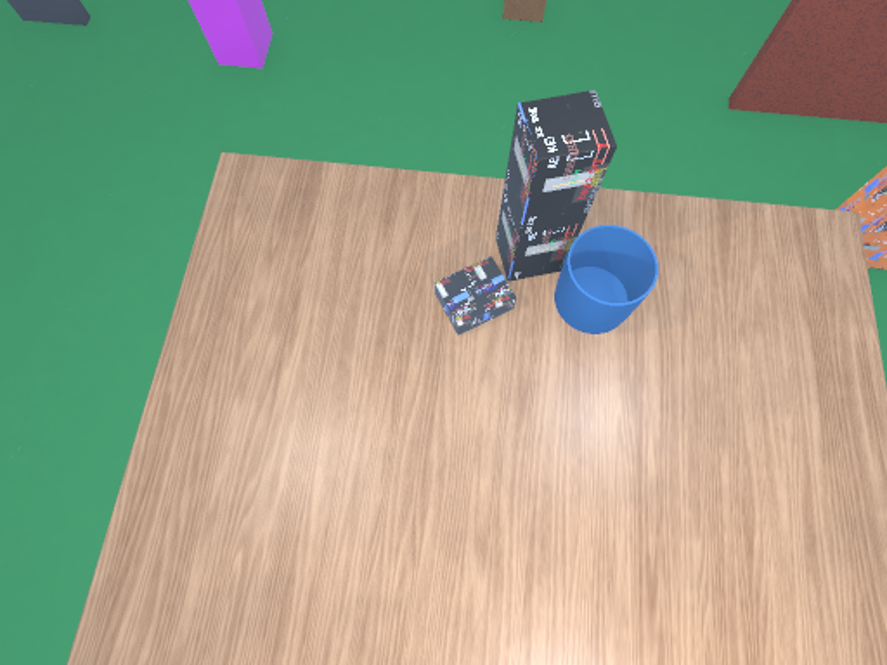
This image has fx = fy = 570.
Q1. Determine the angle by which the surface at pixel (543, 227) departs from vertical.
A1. 0 degrees

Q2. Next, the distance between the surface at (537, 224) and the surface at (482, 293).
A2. 115mm

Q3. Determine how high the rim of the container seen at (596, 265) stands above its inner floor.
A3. 91mm

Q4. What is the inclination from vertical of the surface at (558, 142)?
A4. 90 degrees

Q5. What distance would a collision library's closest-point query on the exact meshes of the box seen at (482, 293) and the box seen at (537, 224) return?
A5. 11mm

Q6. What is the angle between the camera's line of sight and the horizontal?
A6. 70 degrees

